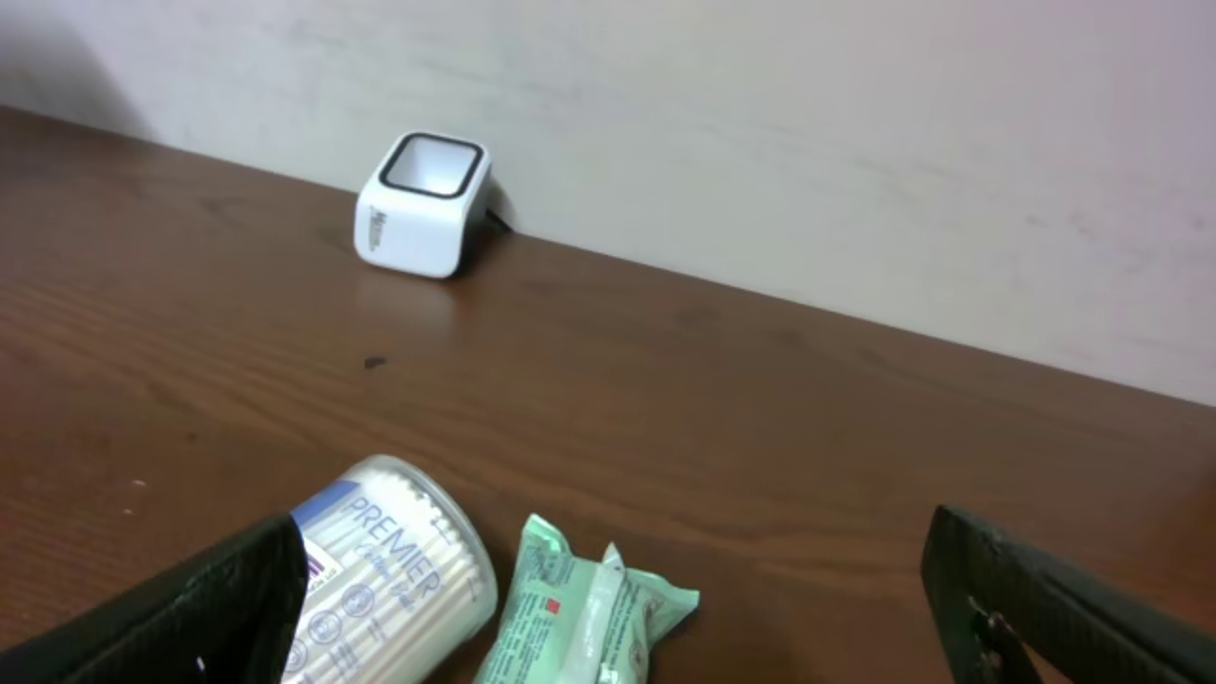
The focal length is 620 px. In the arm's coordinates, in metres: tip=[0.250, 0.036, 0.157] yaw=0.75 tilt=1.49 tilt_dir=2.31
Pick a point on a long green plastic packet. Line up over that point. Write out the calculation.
Long green plastic packet: at (589, 614)
Going straight down, the gripper lands: below the picture
Offset right in the picture ~ 0.016 m
Offset up in the picture ~ 0.090 m
Picture right, in the arm's axes = (cos(yaw), sin(yaw)) = (cos(0.75), sin(0.75)) = (0.732, 0.682)
Picture up, in the arm's axes = (-sin(yaw), cos(yaw)) = (-0.682, 0.732)
Move = offset right * picture right + offset up * picture up = 0.016 * (0.732, 0.682) + 0.090 * (-0.682, 0.732) = (-0.050, 0.077) m
Target = tip + move = (0.250, 0.036) + (-0.050, 0.077) = (0.200, 0.113) m
Length of the move = sqrt((-0.050)**2 + 0.077**2) = 0.092 m
Lined up to begin with (within 0.02 m)? 0.092 >= 0.02, so no
